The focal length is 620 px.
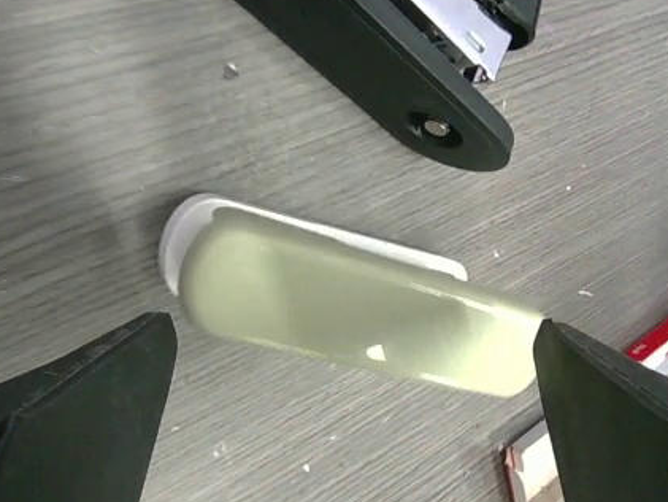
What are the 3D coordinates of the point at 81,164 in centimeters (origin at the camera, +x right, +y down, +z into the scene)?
(-6.2, -2.1, 15.7)

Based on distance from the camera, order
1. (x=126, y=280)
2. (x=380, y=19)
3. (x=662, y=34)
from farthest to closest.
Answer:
(x=662, y=34) > (x=126, y=280) > (x=380, y=19)

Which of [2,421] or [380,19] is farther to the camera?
[380,19]

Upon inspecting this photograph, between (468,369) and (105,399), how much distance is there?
0.094 metres

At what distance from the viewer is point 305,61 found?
0.180 m

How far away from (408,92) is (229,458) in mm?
123

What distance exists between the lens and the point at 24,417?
8.6 cm

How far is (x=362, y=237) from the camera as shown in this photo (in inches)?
7.87

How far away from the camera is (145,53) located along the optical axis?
0.521 feet

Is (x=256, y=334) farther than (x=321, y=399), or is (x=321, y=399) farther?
(x=321, y=399)

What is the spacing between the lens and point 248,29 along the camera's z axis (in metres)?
0.171

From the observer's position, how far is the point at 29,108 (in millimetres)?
149

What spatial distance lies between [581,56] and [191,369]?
0.184 m

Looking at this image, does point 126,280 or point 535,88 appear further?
point 535,88

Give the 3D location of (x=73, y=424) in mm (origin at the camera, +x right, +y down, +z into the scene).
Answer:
(-40, 27, 98)

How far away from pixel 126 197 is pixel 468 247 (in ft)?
0.401

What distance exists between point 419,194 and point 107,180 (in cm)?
10.1

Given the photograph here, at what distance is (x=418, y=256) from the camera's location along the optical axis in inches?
8.21

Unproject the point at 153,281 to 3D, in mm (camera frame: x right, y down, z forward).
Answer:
(-49, 8, 172)

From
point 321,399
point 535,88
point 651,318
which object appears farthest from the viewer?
point 651,318

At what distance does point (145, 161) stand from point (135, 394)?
0.217ft

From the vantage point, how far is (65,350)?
0.164 metres

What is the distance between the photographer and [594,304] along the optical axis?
27.3 centimetres
